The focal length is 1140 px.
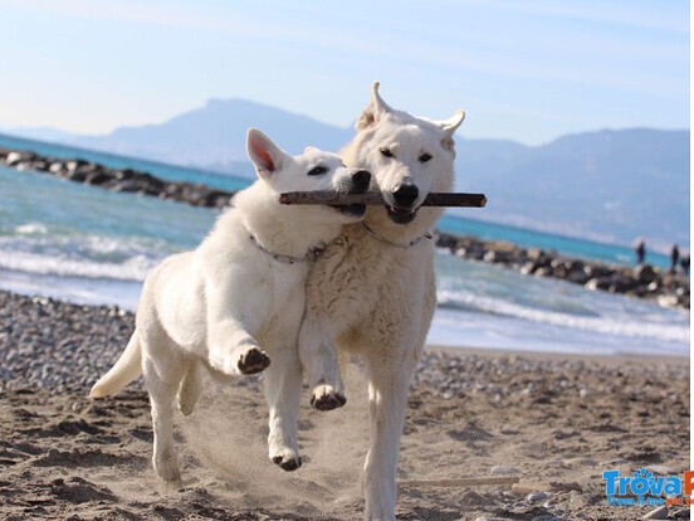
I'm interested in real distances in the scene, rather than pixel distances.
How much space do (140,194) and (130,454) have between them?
36249 mm

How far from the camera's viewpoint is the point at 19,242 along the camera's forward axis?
20813mm

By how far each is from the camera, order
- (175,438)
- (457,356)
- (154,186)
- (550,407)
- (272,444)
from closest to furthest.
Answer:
(272,444), (175,438), (550,407), (457,356), (154,186)

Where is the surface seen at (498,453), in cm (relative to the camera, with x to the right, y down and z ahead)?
(115, 146, 870)

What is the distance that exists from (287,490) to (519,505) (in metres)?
1.42

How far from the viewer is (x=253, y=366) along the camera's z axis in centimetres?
494

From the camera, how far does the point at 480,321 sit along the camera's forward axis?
1955 cm

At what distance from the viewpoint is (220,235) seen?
19.2 feet

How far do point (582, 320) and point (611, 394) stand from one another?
11128mm

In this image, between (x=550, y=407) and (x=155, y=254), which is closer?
(x=550, y=407)

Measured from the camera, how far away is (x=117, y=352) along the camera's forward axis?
1147cm

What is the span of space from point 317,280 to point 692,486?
2787mm

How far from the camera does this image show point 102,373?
34.7 feet

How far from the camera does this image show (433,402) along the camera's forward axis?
10.7 m

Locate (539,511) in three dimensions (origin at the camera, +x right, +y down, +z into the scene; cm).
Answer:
(114, 148, 678)

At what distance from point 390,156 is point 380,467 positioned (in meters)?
1.59

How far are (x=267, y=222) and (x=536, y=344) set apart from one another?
40.0 feet

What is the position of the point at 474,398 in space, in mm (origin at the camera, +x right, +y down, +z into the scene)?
(1249, 1349, 11250)

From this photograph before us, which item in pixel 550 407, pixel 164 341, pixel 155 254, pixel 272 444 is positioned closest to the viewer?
pixel 272 444

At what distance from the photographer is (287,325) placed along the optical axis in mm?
5622

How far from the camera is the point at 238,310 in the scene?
5440 mm

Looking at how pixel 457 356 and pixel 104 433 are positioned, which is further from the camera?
pixel 457 356

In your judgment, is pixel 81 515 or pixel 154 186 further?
pixel 154 186
